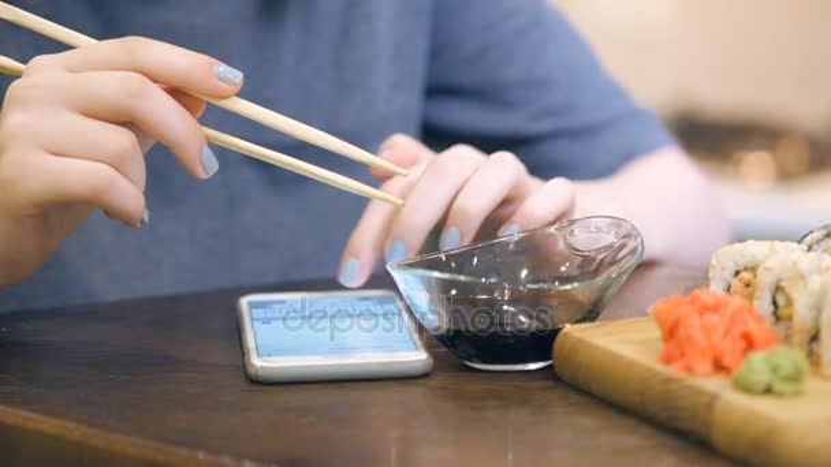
I'm curious how wide the glass bowl is. (Unit: cm)
Answer:
6.6 centimeters.
Give me the longest visible dimension of the glass bowl. (Unit: cm)
Answer:
11.3 centimeters.
How long is the sushi roll at (744,265) in reality in cm?
Answer:
4.7 centimeters.
What's the 3D distance the glass bowl at (518,288) to the sushi roll at (744,265) in cm?
Answer:
11.2 centimeters.
